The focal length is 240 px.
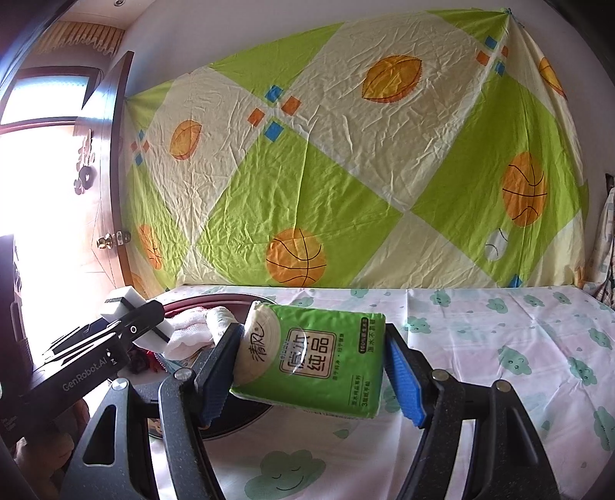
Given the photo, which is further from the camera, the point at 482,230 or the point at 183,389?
the point at 482,230

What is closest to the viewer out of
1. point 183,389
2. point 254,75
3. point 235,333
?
point 183,389

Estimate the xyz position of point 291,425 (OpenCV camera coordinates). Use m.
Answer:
(-0.017, 0.152, 0.186)

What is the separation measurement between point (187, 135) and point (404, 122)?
0.56 meters

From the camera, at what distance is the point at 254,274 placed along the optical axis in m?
0.58

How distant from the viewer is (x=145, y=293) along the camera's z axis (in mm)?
841

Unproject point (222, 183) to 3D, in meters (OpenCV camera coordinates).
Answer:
(-0.217, -0.201, 0.533)

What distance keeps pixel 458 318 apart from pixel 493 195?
26.7cm

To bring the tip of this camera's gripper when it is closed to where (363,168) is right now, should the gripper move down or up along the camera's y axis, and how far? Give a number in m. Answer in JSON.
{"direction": "up", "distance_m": 0.223}

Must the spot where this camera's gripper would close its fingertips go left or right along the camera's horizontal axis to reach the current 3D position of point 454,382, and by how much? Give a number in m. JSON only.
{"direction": "right", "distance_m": 0.049}

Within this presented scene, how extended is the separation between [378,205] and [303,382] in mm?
412

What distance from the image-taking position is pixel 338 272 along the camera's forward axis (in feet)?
1.72

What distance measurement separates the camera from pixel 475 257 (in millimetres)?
412

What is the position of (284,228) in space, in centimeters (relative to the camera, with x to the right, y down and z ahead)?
(-5.6, -8.0, 51.4)

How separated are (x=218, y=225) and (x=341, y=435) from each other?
544mm

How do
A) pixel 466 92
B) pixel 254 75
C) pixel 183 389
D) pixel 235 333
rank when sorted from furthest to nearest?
pixel 254 75, pixel 466 92, pixel 235 333, pixel 183 389

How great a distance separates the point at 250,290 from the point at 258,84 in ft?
1.72

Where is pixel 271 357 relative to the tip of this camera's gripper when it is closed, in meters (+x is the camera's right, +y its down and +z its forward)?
(-0.018, 0.003, -0.034)

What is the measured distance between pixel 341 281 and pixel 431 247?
8.42 inches

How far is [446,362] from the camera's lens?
23.4 centimetres

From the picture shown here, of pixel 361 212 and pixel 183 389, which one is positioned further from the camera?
pixel 361 212

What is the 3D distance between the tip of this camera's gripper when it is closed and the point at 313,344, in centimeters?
3.2

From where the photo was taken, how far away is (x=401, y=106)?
36.3 centimetres

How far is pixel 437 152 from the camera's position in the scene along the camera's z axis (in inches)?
14.51

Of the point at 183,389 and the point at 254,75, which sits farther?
the point at 254,75

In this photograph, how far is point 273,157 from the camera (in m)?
0.47

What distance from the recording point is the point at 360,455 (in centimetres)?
14.3
